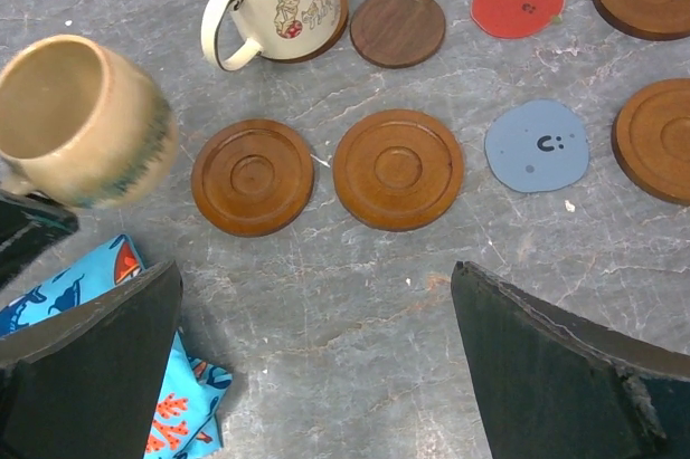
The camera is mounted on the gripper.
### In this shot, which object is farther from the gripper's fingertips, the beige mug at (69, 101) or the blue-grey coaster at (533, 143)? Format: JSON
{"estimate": "blue-grey coaster"}

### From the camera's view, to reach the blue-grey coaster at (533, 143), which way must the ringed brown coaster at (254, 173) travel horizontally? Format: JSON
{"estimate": "right"}

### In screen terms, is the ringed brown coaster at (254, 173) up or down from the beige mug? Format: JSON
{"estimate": "down"}

